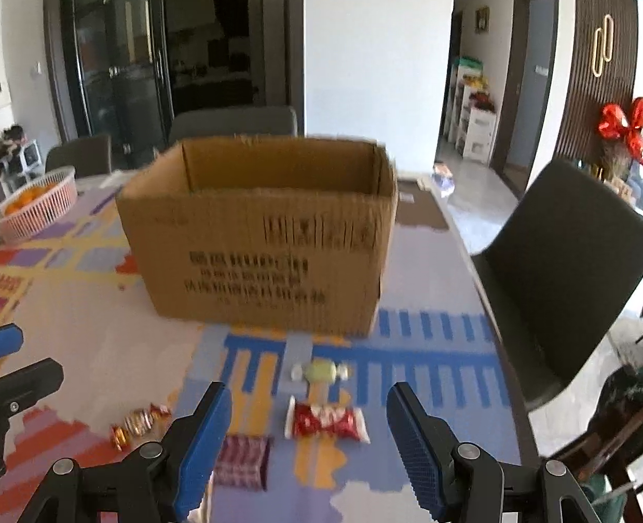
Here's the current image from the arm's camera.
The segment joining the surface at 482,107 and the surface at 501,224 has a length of 1.70 m.
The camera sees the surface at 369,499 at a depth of 0.18 m.
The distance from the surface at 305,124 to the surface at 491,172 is 2.53 m.
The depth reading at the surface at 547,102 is 1.81 m.
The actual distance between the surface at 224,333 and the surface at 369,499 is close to 0.21 m.
